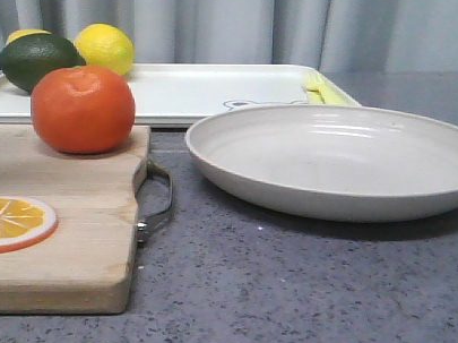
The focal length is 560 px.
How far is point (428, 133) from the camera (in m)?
0.410
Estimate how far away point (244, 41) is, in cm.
74.0
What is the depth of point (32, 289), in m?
0.231
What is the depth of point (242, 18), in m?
0.733
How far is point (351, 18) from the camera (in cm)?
74.1
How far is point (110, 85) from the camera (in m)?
0.362
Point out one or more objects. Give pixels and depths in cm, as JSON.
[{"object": "white round plate", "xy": [421, 163], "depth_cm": 39.6}, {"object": "grey curtain", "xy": [337, 9], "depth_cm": 73.4}]
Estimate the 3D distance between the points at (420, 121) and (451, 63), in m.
0.434
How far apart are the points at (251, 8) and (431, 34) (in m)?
0.264
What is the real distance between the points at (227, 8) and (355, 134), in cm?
36.6
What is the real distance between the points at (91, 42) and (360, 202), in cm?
45.9
